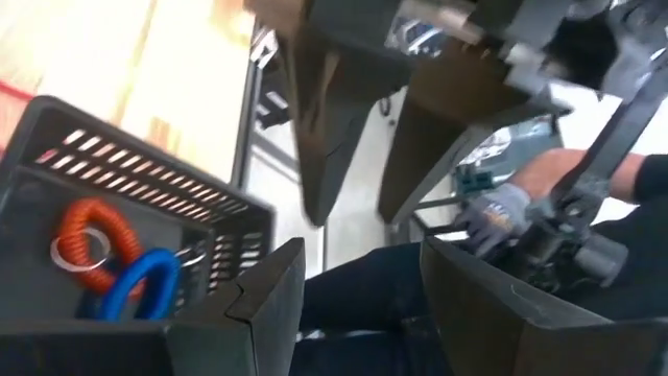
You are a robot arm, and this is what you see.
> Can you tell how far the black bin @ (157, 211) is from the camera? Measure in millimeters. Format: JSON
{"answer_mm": 224}
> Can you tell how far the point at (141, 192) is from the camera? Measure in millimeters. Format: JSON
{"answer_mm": 203}
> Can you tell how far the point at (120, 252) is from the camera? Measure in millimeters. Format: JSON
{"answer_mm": 198}
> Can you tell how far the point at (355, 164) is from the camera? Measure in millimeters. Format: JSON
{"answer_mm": 2561}
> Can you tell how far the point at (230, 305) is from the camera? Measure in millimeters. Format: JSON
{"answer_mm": 62}
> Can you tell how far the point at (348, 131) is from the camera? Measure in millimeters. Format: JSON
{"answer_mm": 107}
